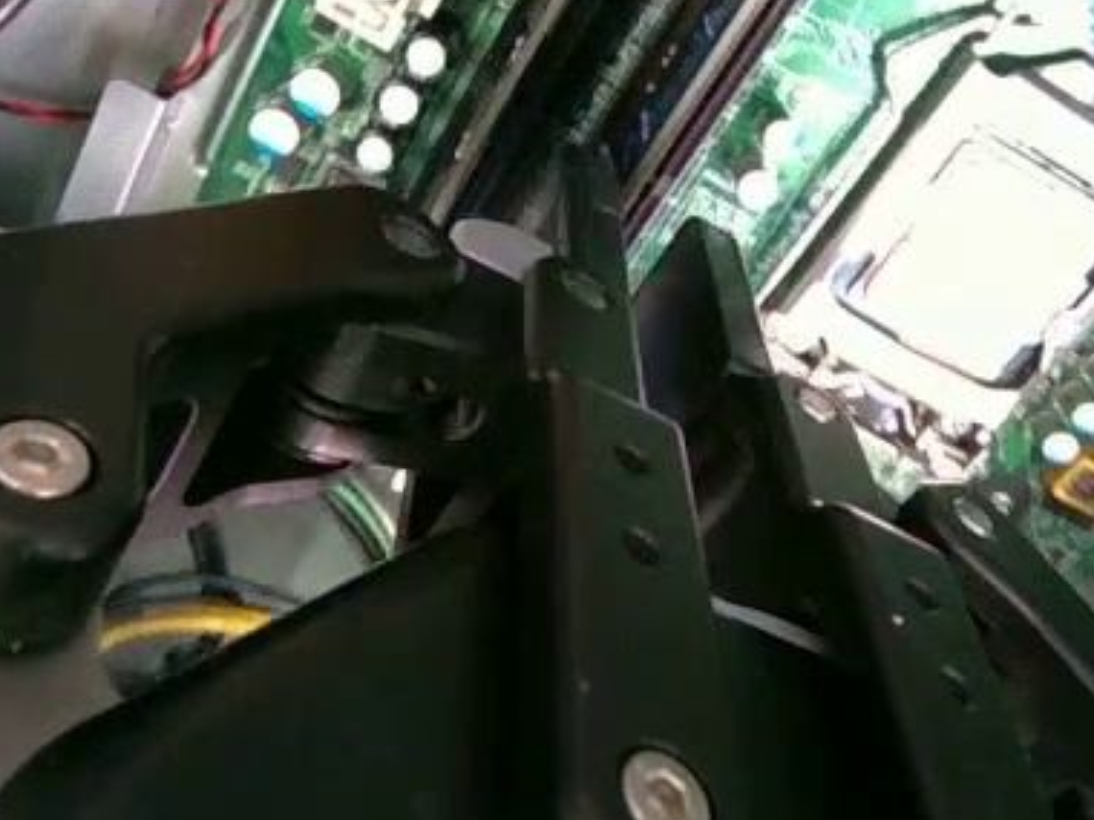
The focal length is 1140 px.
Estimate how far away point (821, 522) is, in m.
0.101
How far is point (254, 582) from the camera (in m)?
0.250
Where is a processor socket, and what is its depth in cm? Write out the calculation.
Location: (1003, 217)
Edges: (885, 385), (1088, 109)
Size in the image = sqrt((1088 - 885)^2 + (385 - 109)^2) = 343 px
Physical size ≈ 5.5 cm
Distance = focal length * physical size / size in the image = 1140 * 5.5 / 343 = 18.3 cm
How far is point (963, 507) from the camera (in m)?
0.122
